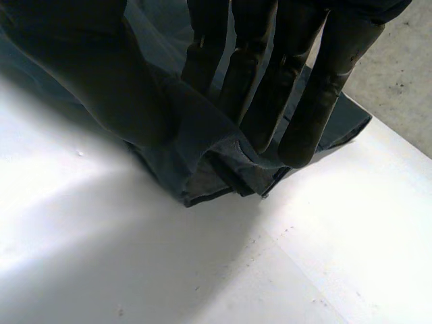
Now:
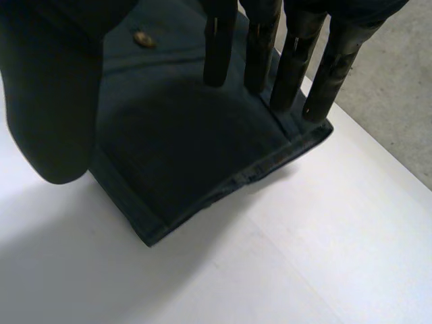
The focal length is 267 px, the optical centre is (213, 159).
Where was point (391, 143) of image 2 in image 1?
out of view
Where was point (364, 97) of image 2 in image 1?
[419, 116]
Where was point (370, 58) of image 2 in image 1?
[424, 73]
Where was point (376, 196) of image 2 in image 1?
out of view
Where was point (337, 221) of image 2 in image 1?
[414, 275]
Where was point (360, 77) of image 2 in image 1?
[413, 95]
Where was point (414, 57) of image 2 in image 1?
out of view
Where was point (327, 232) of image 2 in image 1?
[405, 293]
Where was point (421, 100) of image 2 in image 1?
out of view
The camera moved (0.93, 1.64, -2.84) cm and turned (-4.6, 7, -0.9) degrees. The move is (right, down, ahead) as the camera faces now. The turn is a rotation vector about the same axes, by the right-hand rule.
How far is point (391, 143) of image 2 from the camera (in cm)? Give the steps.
Same point in image 1: out of view, so can't triangulate
Depth: about 60.6 cm
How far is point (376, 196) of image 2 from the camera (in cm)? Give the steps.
Same point in image 1: out of view, so can't triangulate
Depth: about 37.5 cm
